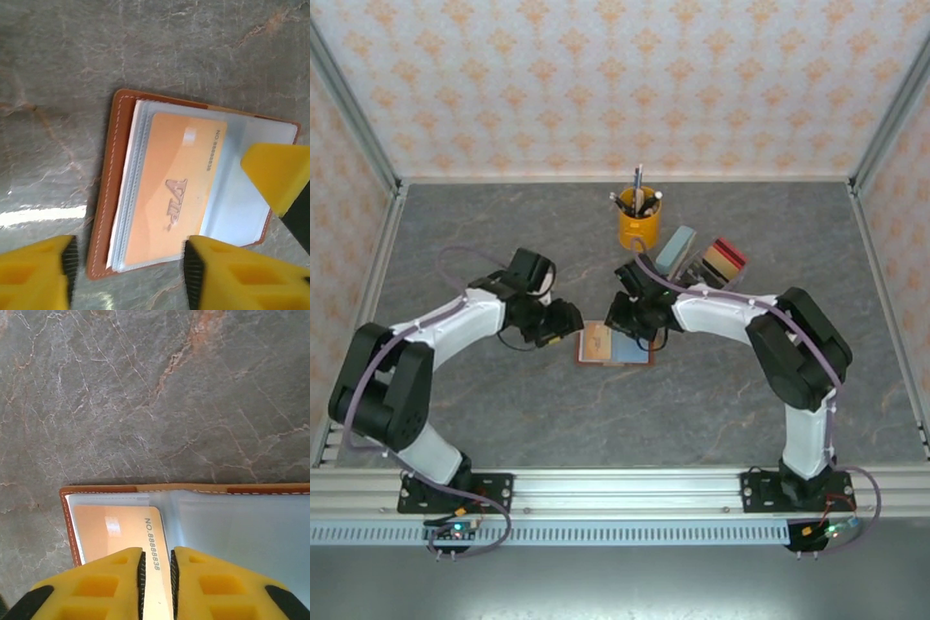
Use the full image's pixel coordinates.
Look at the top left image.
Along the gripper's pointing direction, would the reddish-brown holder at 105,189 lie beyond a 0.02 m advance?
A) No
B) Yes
B)
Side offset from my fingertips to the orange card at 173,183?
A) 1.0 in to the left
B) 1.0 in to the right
B)
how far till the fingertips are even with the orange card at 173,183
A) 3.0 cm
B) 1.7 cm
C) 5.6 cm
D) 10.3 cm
C)
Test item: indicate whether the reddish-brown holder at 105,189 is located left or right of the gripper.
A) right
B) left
B)
